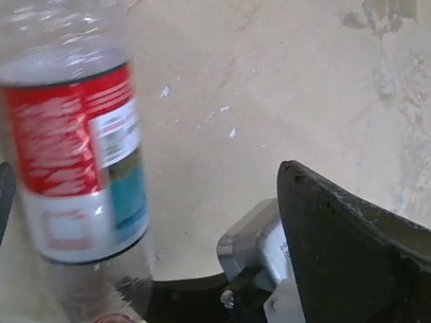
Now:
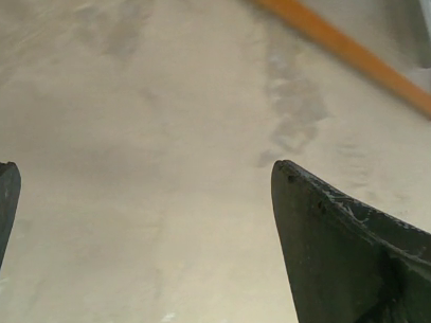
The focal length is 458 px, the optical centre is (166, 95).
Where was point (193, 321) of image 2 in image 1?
[242, 126]
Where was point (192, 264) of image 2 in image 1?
[260, 74]
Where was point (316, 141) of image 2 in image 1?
[395, 35]
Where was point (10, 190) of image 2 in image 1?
on the gripper
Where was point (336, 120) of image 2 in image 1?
[419, 27]
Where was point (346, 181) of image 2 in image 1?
[405, 91]
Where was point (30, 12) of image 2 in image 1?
out of view
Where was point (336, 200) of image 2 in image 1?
on the gripper
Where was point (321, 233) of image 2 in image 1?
on the gripper
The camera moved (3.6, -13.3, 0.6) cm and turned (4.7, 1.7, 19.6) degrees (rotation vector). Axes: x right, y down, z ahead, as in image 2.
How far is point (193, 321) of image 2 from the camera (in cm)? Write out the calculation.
Match in image 1: (242, 126)
Lens distortion: small
Corrected for the turn = (242, 126) rotated by (-4.7, -1.7, -19.6) degrees = (241, 138)
Shift in y = 138 − 321 = -183 px
Pixels from centre = 138 − 95 = 43 px
Depth = (focal length × move down − pixels from centre × move ahead) / shift = (458 × (-13.3) − 43 × 0.6) / (-183) = (-6091.4 − 25.8) / (-183) = -6117.2 / (-183) = 33.4 cm
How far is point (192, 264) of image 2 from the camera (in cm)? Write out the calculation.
Match in image 1: (260, 74)
Lens distortion: small
Corrected for the turn = (260, 74) rotated by (-4.7, -1.7, -19.6) degrees = (240, 83)
Shift in y = 83 − 264 = -181 px
Pixels from centre = 83 − 95 = -12 px
Depth = (focal length × move down − pixels from centre × move ahead) / shift = (458 × (-13.3) − (-12) × 0.6) / (-181) = (-6091.4 − (-7.2)) / (-181) = -6084.2 / (-181) = 33.6 cm
